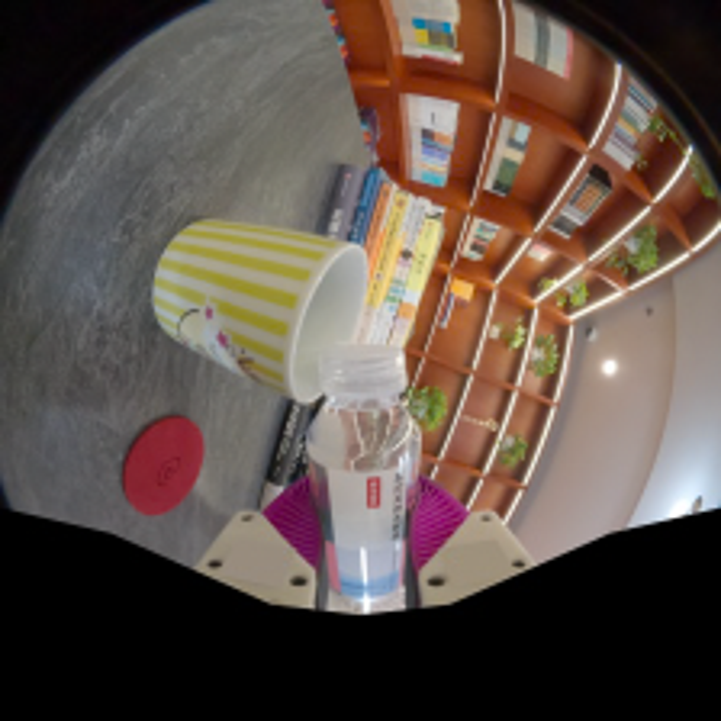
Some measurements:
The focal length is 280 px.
distance from camera to the yellow-and-white striped mug ... 94mm.
farther one between the spot at pixel [561, 342] and the spot at pixel [526, 539] ... The spot at pixel [561, 342].
lens-to-spot at pixel [455, 162] distance ... 1312mm.
distance the spot at pixel [185, 310] to the red round lid near [162, 461] ... 119mm.
